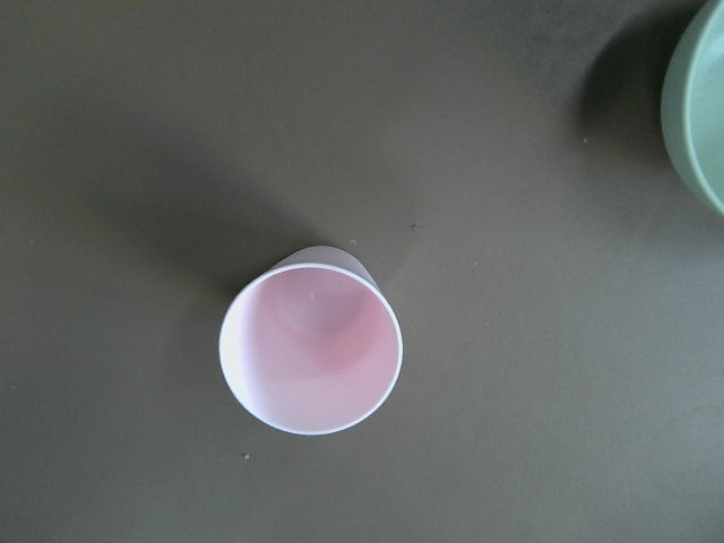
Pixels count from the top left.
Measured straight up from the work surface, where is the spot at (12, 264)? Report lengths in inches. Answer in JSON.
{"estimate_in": 0.0}

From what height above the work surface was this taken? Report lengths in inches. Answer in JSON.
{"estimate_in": 11.3}

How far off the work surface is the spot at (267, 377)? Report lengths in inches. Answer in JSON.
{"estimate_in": 2.2}

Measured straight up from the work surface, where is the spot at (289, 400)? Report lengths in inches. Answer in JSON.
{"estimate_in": 2.4}

